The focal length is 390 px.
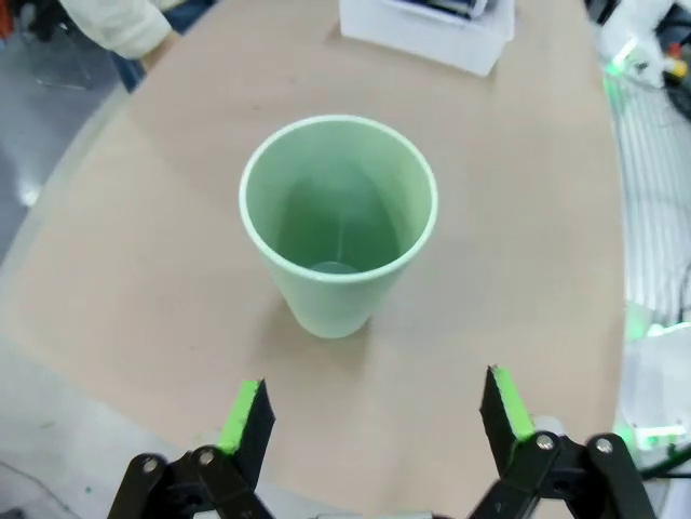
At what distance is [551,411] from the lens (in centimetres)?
29.5

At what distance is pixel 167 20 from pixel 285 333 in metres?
0.56

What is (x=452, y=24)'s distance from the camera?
0.37 metres

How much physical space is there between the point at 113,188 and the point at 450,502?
16.68 inches

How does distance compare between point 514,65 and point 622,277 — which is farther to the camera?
point 514,65

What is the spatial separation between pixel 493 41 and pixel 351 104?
0.18 meters

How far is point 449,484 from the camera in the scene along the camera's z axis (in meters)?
0.27

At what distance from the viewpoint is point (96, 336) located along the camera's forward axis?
0.29 meters

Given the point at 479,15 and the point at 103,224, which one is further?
the point at 479,15

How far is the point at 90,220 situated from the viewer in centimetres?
32.7

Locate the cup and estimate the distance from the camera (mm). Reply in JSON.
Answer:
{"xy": [337, 222], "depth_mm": 278}

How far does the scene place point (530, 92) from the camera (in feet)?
1.42

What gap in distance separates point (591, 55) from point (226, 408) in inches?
28.34

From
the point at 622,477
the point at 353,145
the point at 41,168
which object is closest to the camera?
the point at 622,477

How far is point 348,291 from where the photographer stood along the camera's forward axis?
0.17m

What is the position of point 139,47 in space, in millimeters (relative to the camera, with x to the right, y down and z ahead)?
(-312, -338, 439)

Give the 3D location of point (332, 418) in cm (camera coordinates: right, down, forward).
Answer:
(-1.6, 10.6, 28.4)

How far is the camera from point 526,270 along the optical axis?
0.34m
